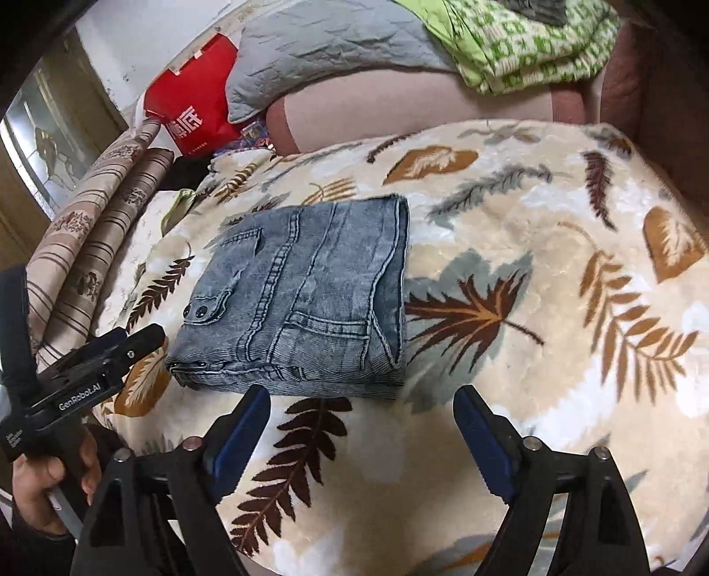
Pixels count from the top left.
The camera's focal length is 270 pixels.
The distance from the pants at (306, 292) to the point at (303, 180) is 321 mm.
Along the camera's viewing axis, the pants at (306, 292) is 211 mm out.
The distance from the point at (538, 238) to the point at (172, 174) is 910 mm.
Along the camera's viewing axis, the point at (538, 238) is 195 mm out.
